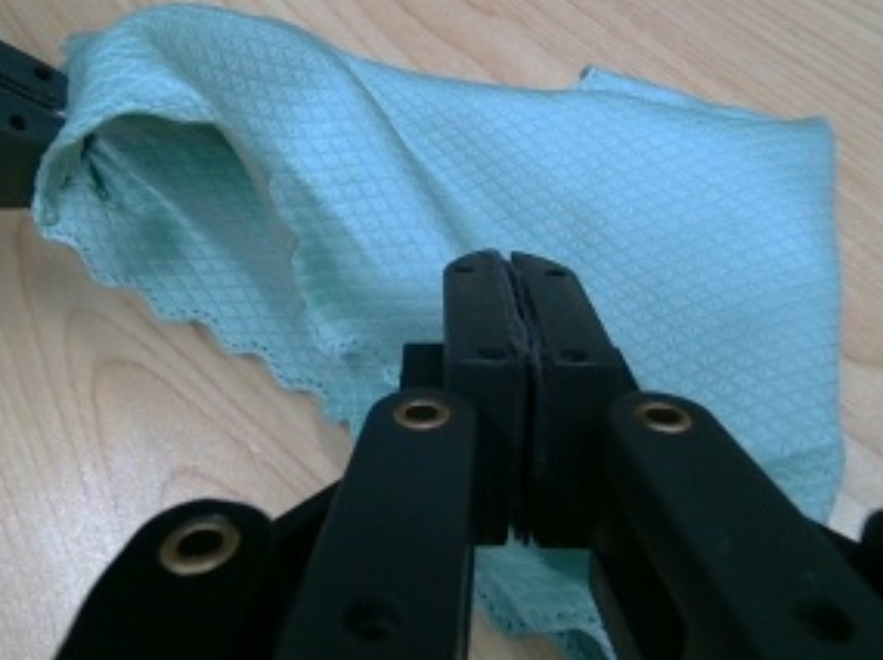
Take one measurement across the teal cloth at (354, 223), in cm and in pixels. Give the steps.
Physical span ≈ 13.3 cm
Opposite edges: (45, 163), (838, 318)
Span in pixels = √((838 − 45)² + (318 − 163)²) = 808 px
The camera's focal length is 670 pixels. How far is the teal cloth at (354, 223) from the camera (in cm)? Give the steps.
Depth = focal length × physical span ÷ span in pixels = 670 × 13.3 ÷ 808 = 11.0 cm
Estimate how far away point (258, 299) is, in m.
0.120
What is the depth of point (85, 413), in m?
0.132
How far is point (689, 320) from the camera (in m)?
0.116
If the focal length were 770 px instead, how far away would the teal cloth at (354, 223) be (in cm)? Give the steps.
Depth = focal length × physical span ÷ span in pixels = 770 × 13.3 ÷ 808 = 12.7 cm
